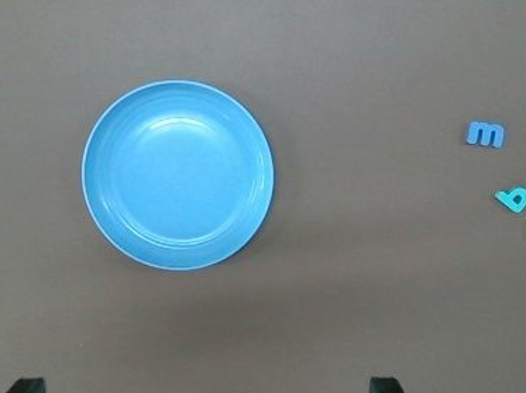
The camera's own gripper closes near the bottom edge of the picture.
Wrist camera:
The left/right displacement of the blue plate at x=178, y=166 relative to the tool tip is 6.0 cm left.
The along-axis distance from the fingertips to the blue plate at x=178, y=166 works out to 42.3 cm.
The up/down move of the end effector in its own frame that lines it up with the blue plate at x=178, y=166 is 4.3 cm up.
